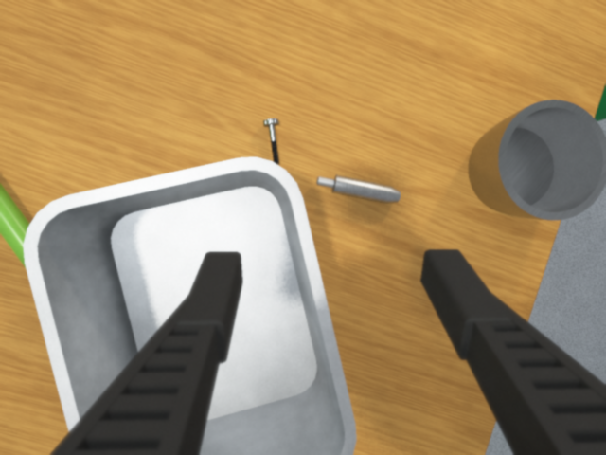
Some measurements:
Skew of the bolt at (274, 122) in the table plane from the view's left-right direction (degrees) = 82 deg
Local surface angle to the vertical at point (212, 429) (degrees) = 0 deg
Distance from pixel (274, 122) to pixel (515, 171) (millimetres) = 157 mm
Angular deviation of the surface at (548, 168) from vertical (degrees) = 89 deg
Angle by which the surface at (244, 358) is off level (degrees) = 0 deg
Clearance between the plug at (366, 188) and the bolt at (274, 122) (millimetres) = 24 mm
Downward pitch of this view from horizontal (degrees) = 84 deg
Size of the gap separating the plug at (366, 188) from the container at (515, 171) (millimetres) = 48 mm
